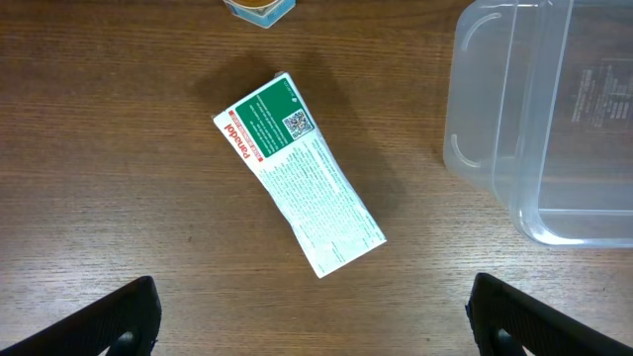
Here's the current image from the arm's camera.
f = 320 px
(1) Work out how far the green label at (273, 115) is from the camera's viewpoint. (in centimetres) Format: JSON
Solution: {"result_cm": 18.5}
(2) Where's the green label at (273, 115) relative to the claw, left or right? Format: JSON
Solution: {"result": "left"}
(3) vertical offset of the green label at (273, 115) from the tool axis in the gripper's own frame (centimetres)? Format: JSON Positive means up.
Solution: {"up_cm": 2.4}
